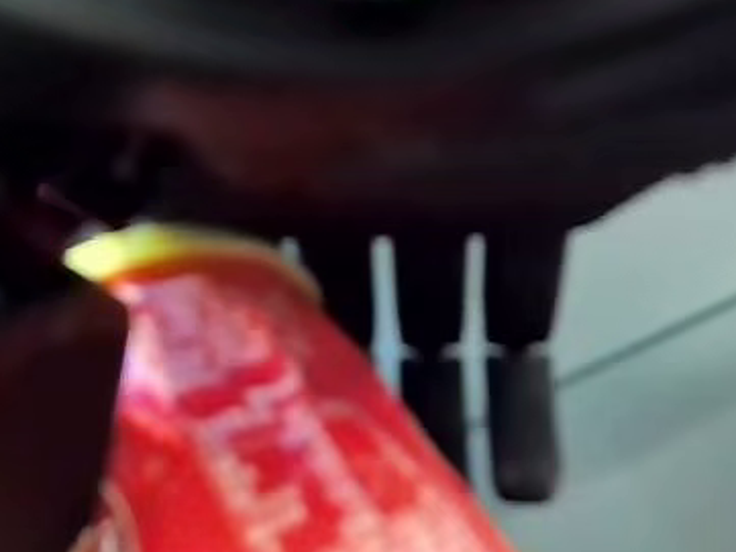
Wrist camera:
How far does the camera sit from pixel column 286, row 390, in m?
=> About 0.092 m from the camera.
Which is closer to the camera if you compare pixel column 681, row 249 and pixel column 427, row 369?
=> Pixel column 427, row 369 is in front.
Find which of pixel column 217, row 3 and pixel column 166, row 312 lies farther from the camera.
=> Pixel column 166, row 312, it's more distant.
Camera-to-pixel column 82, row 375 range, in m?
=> The depth is 0.081 m.
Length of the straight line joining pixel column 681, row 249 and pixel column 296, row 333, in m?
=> Close to 0.247 m.
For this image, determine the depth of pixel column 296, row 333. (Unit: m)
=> Somewhere near 0.099 m.
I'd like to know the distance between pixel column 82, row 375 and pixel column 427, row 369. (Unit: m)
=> It's about 0.072 m.
